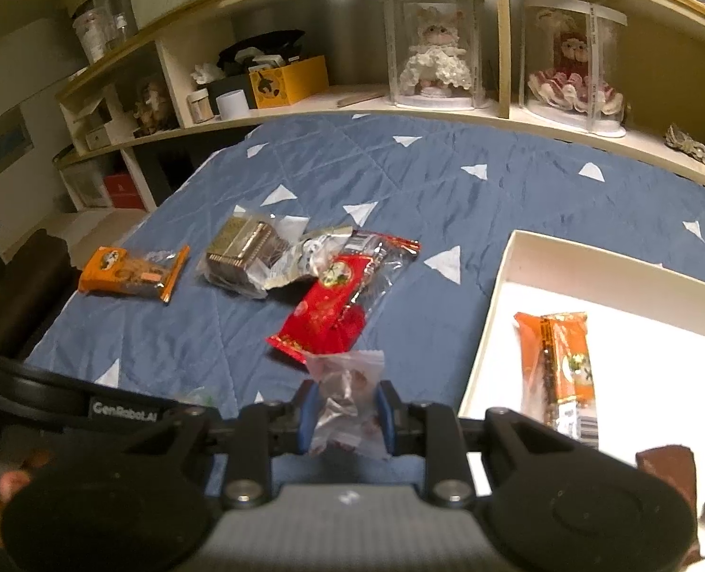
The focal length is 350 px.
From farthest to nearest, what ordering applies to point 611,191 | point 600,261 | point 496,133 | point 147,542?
point 496,133 > point 611,191 > point 600,261 > point 147,542

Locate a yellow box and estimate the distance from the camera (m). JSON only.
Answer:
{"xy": [287, 81], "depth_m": 0.652}

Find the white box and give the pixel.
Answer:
[501,294]

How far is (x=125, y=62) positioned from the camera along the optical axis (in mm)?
736

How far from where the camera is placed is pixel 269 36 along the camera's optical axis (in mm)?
672

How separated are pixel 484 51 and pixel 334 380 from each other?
0.598 m

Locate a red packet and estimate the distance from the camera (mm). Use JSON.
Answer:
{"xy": [332, 308], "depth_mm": 249}

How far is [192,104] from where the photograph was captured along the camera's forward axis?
0.715 m

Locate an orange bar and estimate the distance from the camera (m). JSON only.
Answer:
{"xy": [565, 370], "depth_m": 0.182}

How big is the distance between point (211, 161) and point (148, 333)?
33.9cm

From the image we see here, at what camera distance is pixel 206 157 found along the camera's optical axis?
82.2cm

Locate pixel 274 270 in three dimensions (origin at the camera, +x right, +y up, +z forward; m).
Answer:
(-0.067, 0.013, 0.301)

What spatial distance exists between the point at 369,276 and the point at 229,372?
0.129 meters

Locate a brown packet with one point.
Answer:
[667,469]

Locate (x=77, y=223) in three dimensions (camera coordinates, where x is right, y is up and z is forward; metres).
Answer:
(-1.226, 0.302, 1.207)

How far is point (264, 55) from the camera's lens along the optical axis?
631 millimetres

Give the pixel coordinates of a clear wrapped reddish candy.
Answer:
(349, 403)

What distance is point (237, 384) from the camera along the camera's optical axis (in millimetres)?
241

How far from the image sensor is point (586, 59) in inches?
15.80

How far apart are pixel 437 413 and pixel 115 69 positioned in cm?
127.7

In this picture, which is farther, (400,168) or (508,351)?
(400,168)

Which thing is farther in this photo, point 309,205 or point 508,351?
point 309,205

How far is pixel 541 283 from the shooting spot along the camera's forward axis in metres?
0.264
